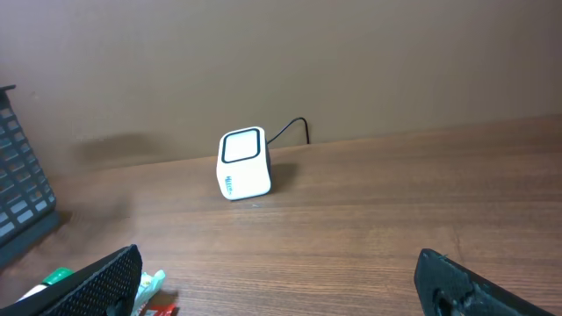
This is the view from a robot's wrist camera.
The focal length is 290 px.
Question: How far from the camera would you say the scanner @ <243, 164> is (cm)?
Answer: 49 cm

Question: Is it the surface at <318, 122> or the surface at <399, 226> that's closer to the camera?
Answer: the surface at <399, 226>

Question: How far does the surface at <114, 14> lie from the point of view of this shot (cm)?
Answer: 60 cm

Question: Is the surface at <277, 72> less than 100 cm away from where the picture was taken?
Answer: yes

Question: Camera distance of the surface at <90, 17> (cm)?
Answer: 62 cm

Question: Please tell me the depth of the surface at <111, 54> as seen from the camera. [cm]
Answer: 65 cm

Question: How far does the camera sit from the surface at <522, 283> (cm)?
Answer: 26 cm

Question: how far apart the scanner @ <243, 164> and the surface at <114, 14>
[cm]
Answer: 45 cm

